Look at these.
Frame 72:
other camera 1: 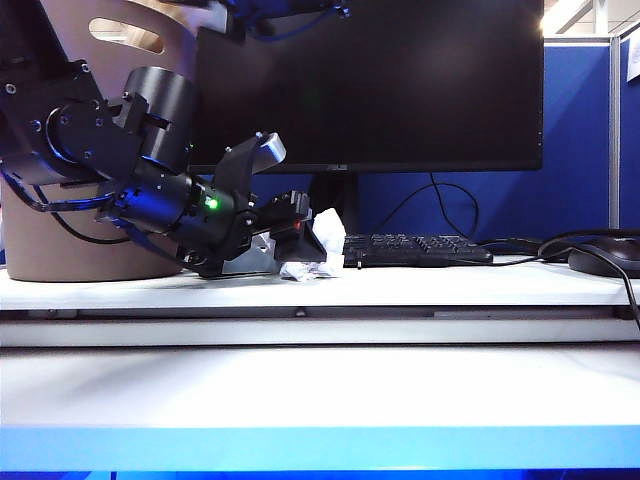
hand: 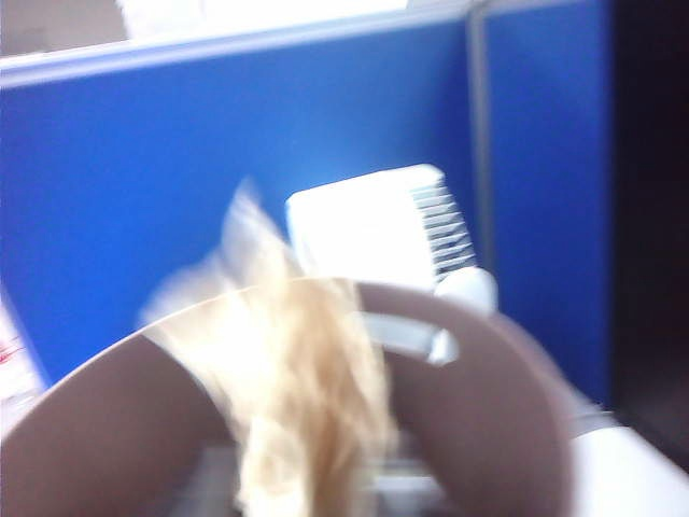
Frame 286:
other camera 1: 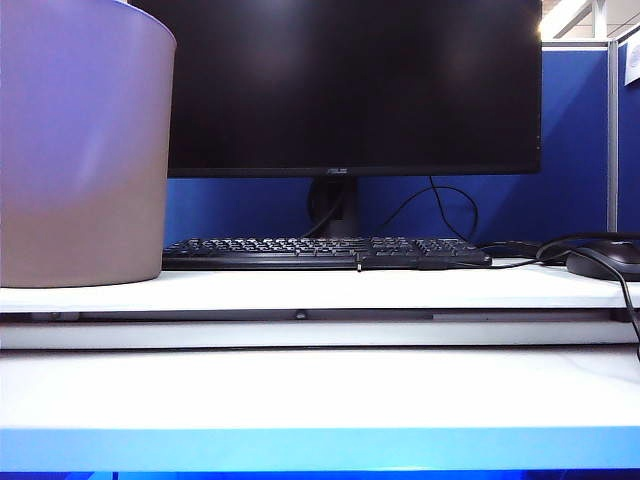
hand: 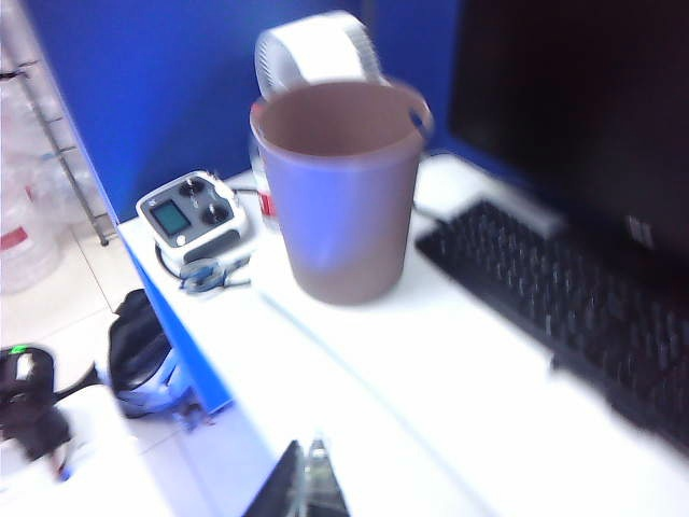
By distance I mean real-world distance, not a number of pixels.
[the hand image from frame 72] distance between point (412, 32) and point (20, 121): 16.8 inches
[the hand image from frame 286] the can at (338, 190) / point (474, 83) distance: 11.5 inches
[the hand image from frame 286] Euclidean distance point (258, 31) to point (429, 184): 16.1 inches
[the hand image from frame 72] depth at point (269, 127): 22.0 inches
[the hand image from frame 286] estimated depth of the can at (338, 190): 20.2 inches
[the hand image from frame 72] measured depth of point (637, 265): 9.9 inches
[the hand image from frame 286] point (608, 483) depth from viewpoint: 19.6 inches
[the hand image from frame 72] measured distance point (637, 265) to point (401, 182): 9.8 inches
